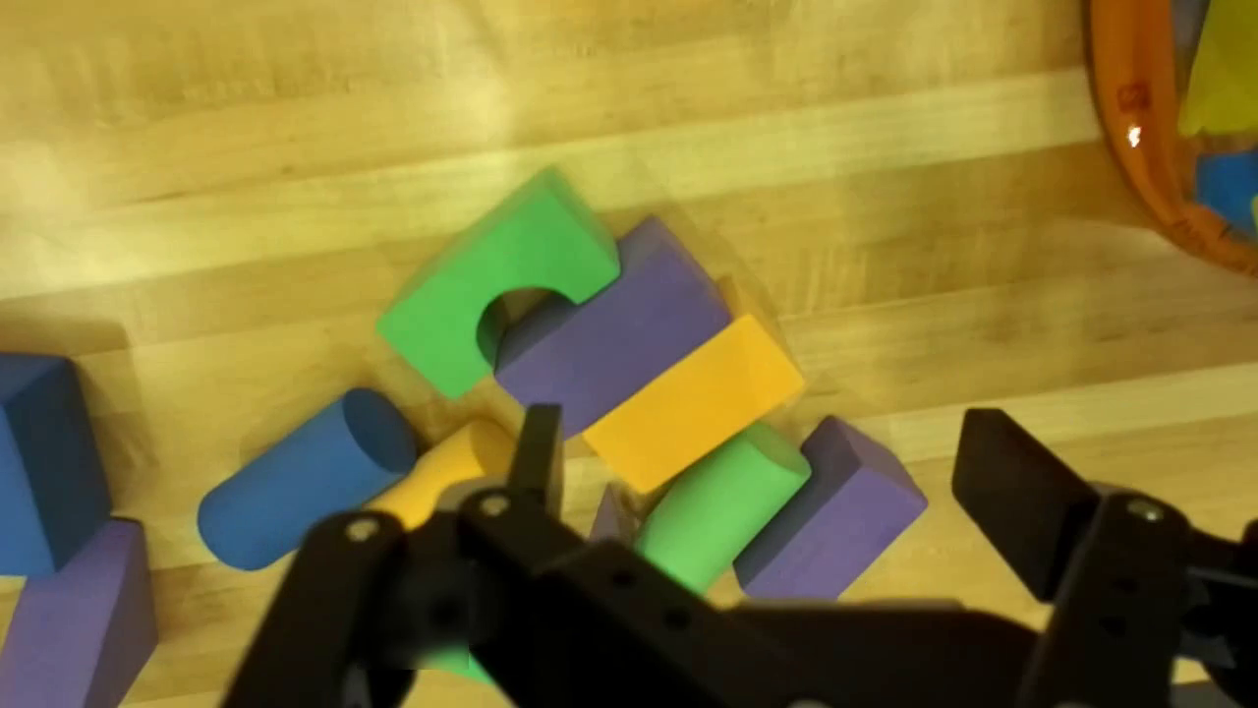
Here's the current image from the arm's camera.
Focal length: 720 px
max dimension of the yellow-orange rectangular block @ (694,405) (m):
0.073
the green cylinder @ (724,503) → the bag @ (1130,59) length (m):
0.195
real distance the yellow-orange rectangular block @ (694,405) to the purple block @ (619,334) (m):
0.036
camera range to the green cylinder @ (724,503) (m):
0.263
